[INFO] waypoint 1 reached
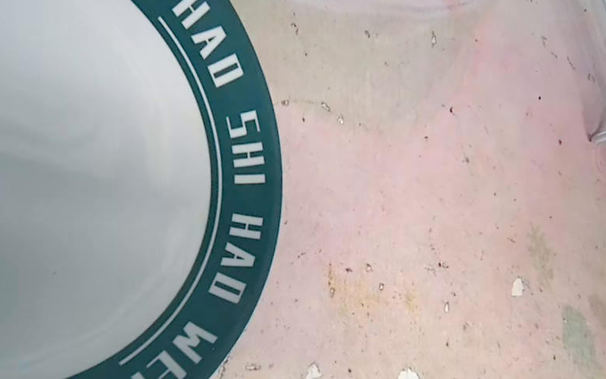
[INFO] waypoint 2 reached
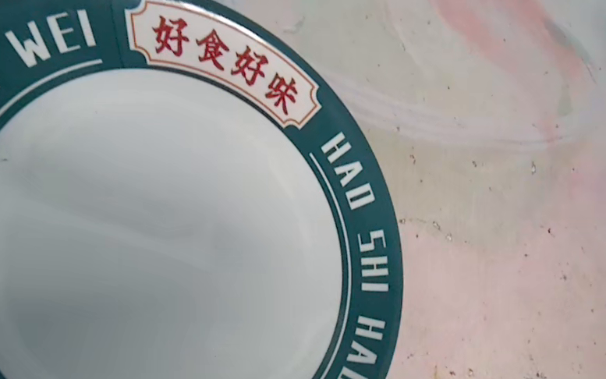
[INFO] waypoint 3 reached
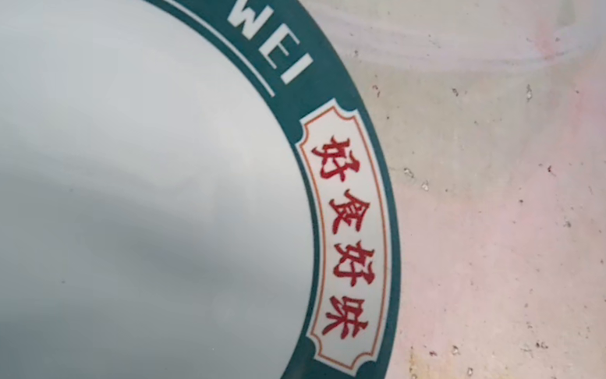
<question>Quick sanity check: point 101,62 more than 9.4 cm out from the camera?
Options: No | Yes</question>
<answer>Yes</answer>
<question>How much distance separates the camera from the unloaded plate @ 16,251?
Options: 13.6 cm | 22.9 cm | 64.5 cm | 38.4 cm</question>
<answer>13.6 cm</answer>
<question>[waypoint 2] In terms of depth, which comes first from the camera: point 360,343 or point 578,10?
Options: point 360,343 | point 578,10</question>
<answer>point 360,343</answer>
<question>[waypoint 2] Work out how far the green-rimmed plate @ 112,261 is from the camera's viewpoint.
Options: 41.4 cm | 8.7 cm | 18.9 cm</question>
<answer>18.9 cm</answer>
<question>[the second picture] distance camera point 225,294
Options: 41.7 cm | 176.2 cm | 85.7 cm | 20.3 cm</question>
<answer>20.3 cm</answer>
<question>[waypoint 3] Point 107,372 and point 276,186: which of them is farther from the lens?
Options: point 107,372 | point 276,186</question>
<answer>point 276,186</answer>
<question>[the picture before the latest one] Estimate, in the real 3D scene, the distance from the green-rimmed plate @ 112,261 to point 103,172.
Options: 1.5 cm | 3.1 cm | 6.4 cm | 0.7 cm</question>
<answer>3.1 cm</answer>
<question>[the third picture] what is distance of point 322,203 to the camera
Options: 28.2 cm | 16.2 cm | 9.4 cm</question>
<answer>16.2 cm</answer>
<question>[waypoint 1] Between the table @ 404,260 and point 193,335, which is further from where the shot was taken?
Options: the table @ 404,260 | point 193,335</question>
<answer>the table @ 404,260</answer>
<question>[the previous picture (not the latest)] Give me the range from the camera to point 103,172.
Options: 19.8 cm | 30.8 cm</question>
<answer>19.8 cm</answer>
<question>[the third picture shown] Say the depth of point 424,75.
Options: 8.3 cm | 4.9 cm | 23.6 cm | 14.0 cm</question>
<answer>23.6 cm</answer>
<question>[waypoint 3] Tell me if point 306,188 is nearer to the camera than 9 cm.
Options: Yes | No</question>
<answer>No</answer>
